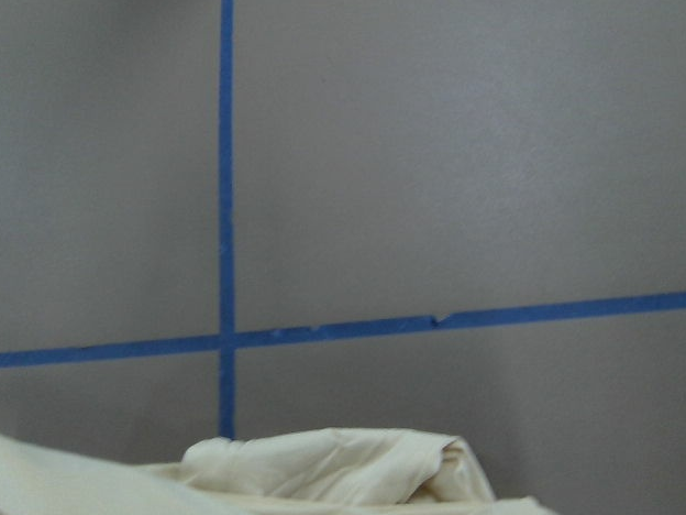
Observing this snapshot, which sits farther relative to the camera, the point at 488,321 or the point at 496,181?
the point at 496,181

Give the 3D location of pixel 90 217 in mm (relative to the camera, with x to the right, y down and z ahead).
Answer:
(-178, -28, 359)

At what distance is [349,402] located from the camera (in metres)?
0.294

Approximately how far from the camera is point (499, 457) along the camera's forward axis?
0.274 metres

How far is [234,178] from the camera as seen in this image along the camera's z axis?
35.4 cm

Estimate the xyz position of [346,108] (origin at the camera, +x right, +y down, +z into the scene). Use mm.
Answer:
(3, -106, 362)

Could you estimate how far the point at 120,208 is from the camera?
1.176ft

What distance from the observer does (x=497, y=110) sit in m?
0.345

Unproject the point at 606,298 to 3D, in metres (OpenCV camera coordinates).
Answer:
(0.153, 0.024, 0.294)

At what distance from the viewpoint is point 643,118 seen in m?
0.329

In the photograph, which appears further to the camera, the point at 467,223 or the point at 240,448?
the point at 467,223

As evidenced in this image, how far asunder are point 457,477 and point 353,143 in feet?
0.717

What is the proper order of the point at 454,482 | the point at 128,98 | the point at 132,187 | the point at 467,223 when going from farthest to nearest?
the point at 128,98 → the point at 132,187 → the point at 467,223 → the point at 454,482

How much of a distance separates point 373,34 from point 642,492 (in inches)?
13.35

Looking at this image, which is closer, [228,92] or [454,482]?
[454,482]

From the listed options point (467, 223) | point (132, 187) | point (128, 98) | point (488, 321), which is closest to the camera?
point (488, 321)

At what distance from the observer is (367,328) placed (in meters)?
0.306

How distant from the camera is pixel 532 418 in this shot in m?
0.278

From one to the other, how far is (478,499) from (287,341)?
0.448 feet

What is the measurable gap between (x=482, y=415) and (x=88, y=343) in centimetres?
24.7

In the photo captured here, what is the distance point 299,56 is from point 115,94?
0.145m

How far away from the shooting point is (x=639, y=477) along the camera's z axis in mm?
263

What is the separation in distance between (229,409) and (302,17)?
0.295 meters
